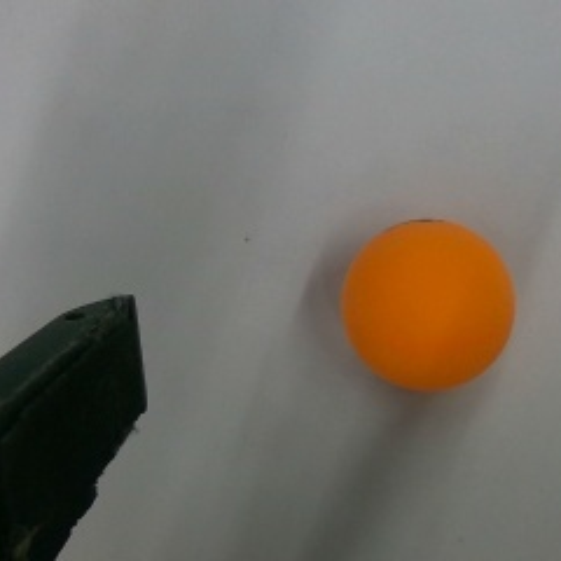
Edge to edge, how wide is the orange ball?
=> 4 centimeters
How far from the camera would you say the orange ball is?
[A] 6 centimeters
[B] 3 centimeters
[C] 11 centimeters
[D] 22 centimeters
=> C
